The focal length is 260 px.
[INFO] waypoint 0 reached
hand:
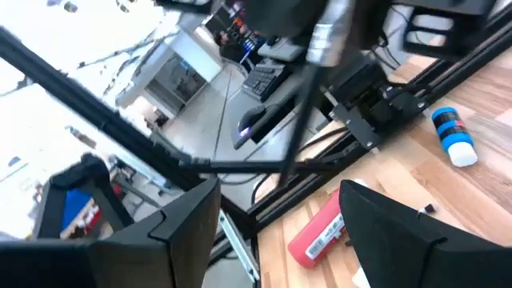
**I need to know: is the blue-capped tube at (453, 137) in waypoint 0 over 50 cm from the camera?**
No

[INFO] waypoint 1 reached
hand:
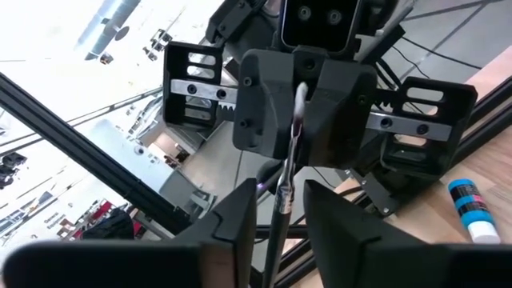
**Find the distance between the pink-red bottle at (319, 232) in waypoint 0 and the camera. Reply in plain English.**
Along the camera's viewing axis, the pink-red bottle at (319, 232) in waypoint 0 is 40.1 cm out.

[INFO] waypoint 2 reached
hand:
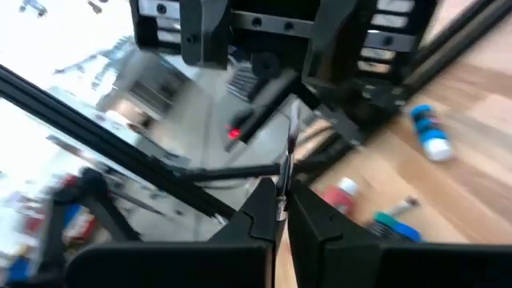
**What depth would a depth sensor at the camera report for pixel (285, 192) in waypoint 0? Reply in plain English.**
Seen from the camera, pixel (285, 192) in waypoint 0 lies at a depth of 58.9 cm.

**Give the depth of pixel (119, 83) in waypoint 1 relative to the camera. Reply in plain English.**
Measured from the camera, pixel (119, 83) in waypoint 1 is 398.1 cm away.

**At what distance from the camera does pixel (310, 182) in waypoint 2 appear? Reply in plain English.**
The distance between the lens and pixel (310, 182) in waypoint 2 is 55.8 cm.

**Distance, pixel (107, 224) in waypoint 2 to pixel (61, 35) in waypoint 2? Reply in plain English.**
The real-world distance between pixel (107, 224) in waypoint 2 and pixel (61, 35) in waypoint 2 is approximately 398.5 cm.

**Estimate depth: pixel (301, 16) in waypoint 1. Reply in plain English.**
Pixel (301, 16) in waypoint 1 sits 16.4 cm from the camera.

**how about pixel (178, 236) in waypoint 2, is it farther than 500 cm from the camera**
No

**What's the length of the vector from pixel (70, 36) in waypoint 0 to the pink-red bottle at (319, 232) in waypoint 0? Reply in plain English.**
The distance from pixel (70, 36) in waypoint 0 to the pink-red bottle at (319, 232) in waypoint 0 is 424.5 cm.

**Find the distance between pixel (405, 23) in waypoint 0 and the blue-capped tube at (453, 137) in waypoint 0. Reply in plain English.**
Taking depth into account, pixel (405, 23) in waypoint 0 and the blue-capped tube at (453, 137) in waypoint 0 are 27.9 cm apart.

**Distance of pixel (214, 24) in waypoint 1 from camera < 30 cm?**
Yes

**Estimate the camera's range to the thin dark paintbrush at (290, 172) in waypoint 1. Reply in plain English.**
The thin dark paintbrush at (290, 172) in waypoint 1 sits 9.8 cm from the camera.

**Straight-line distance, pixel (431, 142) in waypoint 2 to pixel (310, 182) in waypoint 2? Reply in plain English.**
Taking depth into account, pixel (431, 142) in waypoint 2 and pixel (310, 182) in waypoint 2 are 24.3 cm apart.

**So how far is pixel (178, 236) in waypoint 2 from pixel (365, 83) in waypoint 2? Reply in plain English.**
The Euclidean distance from pixel (178, 236) in waypoint 2 to pixel (365, 83) in waypoint 2 measures 328.3 cm.

